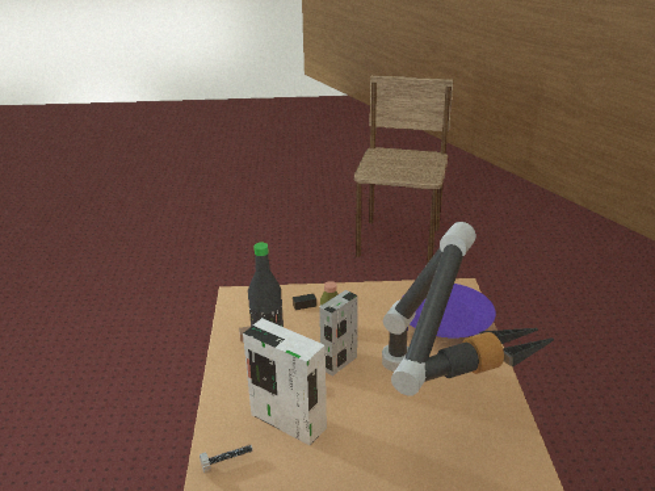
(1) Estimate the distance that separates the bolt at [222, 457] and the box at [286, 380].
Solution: 0.20 metres
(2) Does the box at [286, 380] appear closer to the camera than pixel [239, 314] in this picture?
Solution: yep
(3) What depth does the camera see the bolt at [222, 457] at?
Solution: 1.28 metres
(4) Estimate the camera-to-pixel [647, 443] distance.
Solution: 2.39 metres
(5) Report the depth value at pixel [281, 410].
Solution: 1.34 metres
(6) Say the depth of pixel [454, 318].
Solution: 1.70 metres
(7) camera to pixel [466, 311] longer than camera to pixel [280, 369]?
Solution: yep
